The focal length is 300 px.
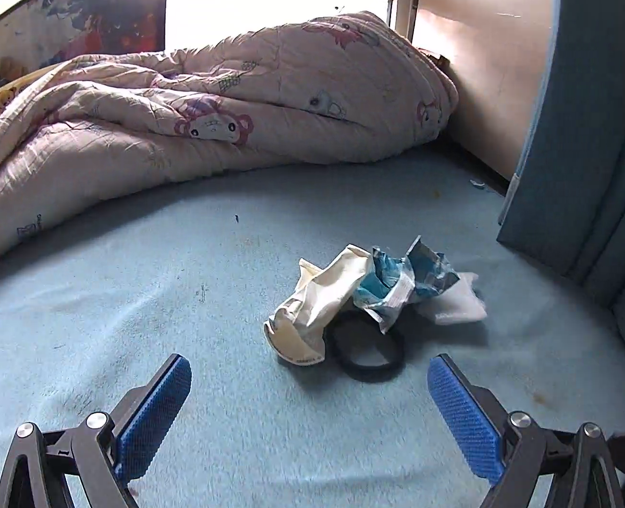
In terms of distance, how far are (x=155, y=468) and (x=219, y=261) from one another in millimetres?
183

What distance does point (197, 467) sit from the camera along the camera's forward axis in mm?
121

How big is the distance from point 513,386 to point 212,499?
0.703 ft

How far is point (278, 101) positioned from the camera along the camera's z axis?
0.364m

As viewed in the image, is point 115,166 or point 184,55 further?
point 184,55

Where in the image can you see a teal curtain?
(612, 141)

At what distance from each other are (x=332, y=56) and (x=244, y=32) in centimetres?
15.4

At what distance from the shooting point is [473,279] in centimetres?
24.7

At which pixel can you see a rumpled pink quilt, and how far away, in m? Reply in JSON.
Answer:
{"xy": [218, 117], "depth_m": 0.351}

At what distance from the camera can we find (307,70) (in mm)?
351

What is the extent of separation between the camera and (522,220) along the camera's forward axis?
292 mm

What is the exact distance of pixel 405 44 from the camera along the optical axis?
0.378 m

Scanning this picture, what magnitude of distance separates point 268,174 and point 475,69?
1.570 ft

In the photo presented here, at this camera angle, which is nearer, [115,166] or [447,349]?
[447,349]

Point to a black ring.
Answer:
[367,350]

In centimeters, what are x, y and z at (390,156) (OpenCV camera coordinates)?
(13.7, -17.3, 49.2)

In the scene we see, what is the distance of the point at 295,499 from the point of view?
113 mm

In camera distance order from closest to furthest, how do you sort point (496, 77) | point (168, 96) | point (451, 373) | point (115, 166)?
point (451, 373) → point (115, 166) → point (168, 96) → point (496, 77)

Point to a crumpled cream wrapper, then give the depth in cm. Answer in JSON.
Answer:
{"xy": [319, 302], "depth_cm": 17.9}

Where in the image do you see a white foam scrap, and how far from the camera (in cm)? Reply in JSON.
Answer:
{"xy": [456, 302], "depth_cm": 21.6}

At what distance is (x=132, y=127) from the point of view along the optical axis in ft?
1.042

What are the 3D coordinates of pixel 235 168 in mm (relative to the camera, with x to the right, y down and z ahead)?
(-111, -125, 408)

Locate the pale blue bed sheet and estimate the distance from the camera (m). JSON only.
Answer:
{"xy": [170, 304], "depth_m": 0.214}
